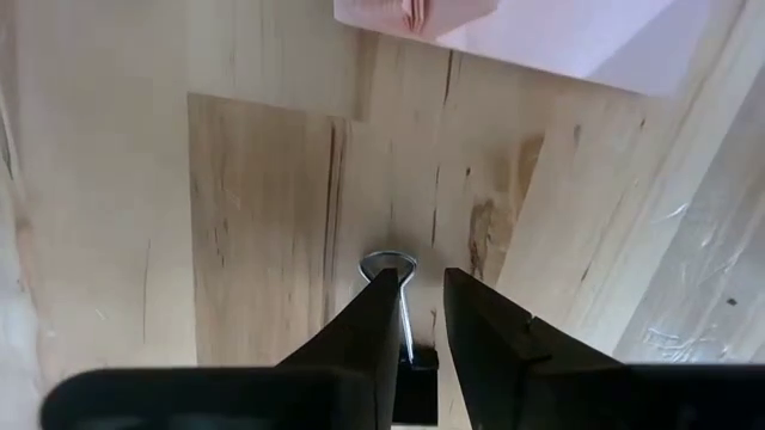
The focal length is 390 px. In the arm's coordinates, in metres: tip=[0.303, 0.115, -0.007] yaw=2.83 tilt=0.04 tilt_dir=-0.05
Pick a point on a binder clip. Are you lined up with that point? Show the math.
Binder clip: at (417, 391)
Where the gripper would land: (426, 272)
Error right in the image ≈ -0.001 m
Error up in the image ≈ -0.040 m
Image right, in the arm's axes = (cos(yaw), sin(yaw)) = (cos(2.83), sin(2.83)) = (-0.952, 0.307)
Image up, in the arm's axes = (-sin(yaw), cos(yaw)) = (-0.307, -0.952)
Move = error right × image right + error up × image up = -0.001 × (-0.952, 0.307) + (-0.040) × (-0.307, -0.952) = (0.013, 0.038) m
Target = tip + move = (0.303, 0.115) + (0.013, 0.038) = (0.316, 0.153) m
Length of the move = √(0.013² + 0.038²) = 0.040 m
Lined up (within 0.02 m)? 0.040 ≥ 0.02, so no
